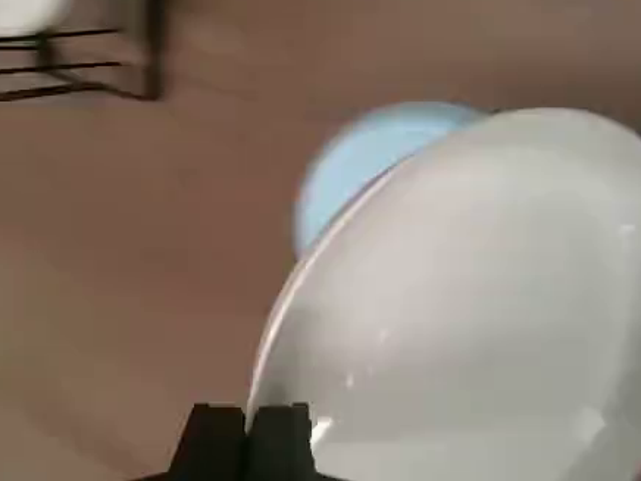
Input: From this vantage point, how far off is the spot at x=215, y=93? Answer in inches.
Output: 16.5 in
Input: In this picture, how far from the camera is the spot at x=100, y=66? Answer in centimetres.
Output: 45.2 cm
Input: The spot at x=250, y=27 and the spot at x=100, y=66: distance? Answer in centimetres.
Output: 14.4 cm
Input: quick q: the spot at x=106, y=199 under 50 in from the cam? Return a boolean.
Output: true
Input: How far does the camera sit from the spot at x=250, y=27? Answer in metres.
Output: 0.390 m
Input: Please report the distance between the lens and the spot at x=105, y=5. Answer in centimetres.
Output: 42.9 cm
